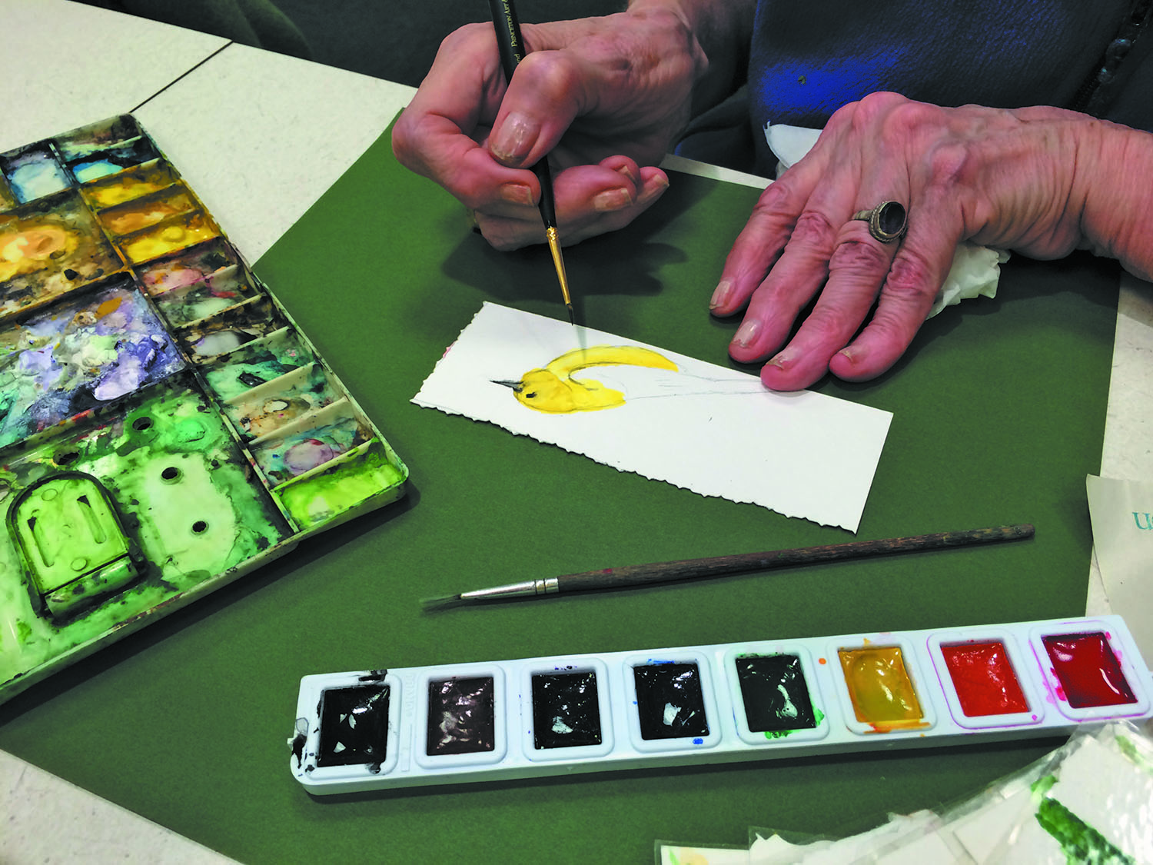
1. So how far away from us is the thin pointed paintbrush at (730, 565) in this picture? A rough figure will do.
0.25 meters
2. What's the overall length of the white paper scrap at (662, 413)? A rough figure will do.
0.14 meters
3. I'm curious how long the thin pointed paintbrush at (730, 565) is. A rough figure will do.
0.17 meters
